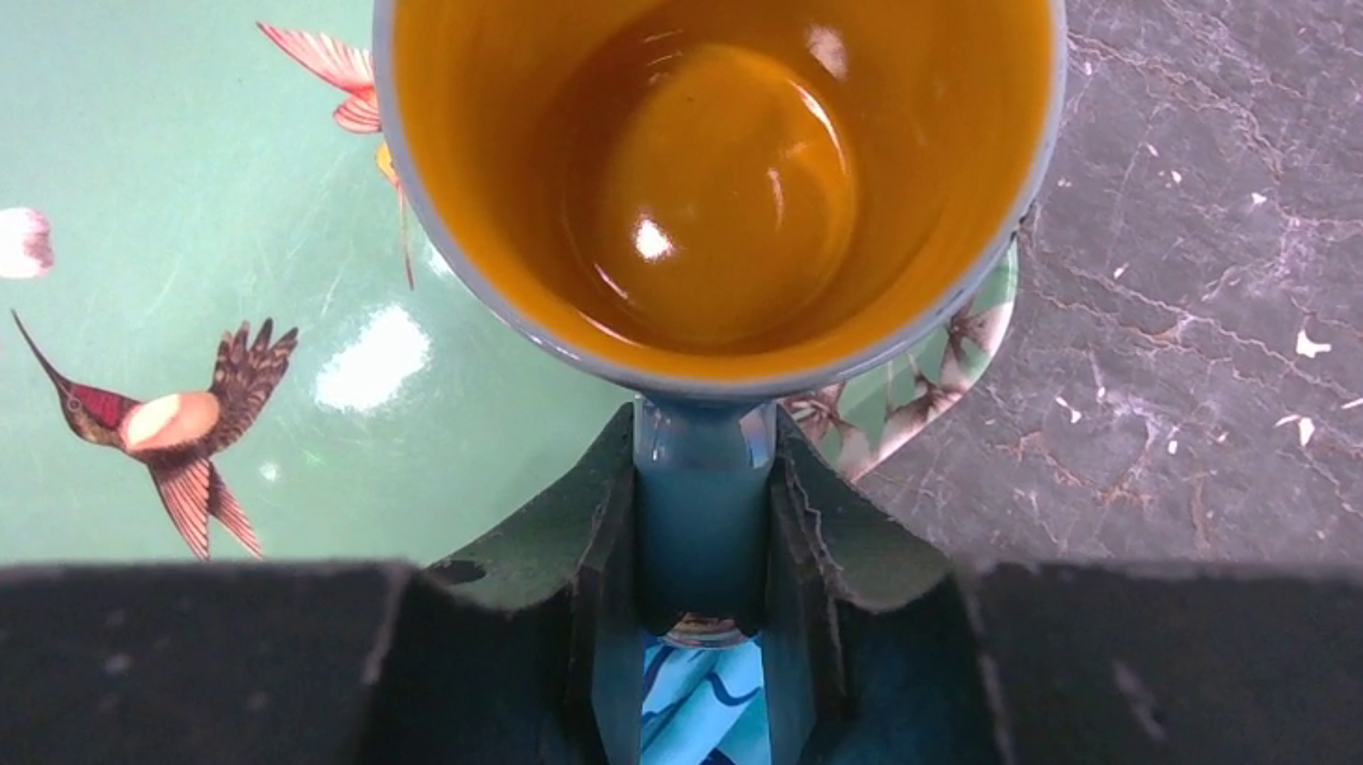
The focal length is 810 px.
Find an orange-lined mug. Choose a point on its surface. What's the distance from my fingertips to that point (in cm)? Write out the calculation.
Where the fingertips would meet: at (704, 417), depth ≈ 15.0 cm
Orange-lined mug: at (719, 73), depth ≈ 16.8 cm
Forward = object depth - fingertip depth = 16.8 - 15.0 = 1.8 cm
Right of the fingertips ≈ 0.3 cm
Down from the fingertips ≈ -6.9 cm
Distance = √(forward² + right² + down²) = √(1.8² + 0.3² + (-6.9)²) = 7.1 cm
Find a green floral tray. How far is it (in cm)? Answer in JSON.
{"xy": [254, 388], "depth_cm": 20.3}
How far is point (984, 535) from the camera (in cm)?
22.7
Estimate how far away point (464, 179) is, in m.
0.115
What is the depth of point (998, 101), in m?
0.122
